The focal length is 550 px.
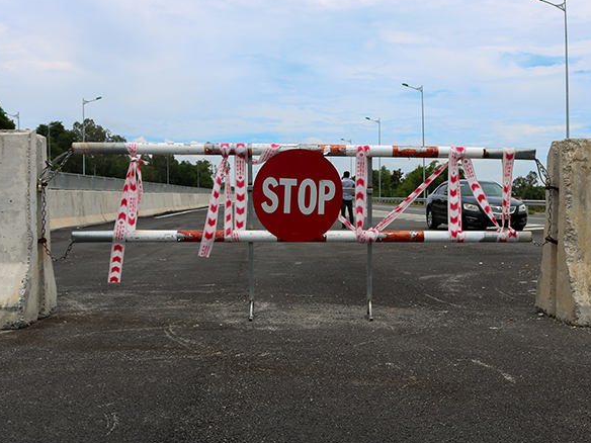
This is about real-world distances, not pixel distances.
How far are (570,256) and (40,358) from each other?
185 inches

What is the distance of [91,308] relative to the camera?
18.9ft

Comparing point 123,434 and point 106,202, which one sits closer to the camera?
point 123,434

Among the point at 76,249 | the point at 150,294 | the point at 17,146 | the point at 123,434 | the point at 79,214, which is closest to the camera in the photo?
the point at 123,434

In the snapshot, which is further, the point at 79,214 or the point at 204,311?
the point at 79,214

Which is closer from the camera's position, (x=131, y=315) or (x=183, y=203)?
(x=131, y=315)

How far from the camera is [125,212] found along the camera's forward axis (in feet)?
17.7

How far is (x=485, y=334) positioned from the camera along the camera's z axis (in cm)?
477

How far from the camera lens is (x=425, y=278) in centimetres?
778

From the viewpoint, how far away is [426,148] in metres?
5.42

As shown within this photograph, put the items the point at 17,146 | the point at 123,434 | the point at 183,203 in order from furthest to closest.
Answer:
the point at 183,203 > the point at 17,146 > the point at 123,434

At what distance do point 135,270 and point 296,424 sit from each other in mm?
6220

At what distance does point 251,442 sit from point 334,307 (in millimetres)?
3151

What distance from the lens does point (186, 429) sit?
9.54 feet

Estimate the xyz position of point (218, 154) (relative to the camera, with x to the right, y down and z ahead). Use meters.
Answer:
(-0.76, -0.66, 5.37)

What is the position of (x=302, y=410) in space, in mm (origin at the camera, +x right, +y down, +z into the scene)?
(38, 1086, 3161)

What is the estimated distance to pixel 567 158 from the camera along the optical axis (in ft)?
17.5

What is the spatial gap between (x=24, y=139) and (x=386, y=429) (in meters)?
4.24

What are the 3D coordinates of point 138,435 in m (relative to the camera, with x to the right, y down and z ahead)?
(-0.82, 1.11, 2.84)

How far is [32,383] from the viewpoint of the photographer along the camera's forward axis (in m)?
3.57

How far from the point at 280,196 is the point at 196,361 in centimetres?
179

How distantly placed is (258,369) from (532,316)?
308 cm

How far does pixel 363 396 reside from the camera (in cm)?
336
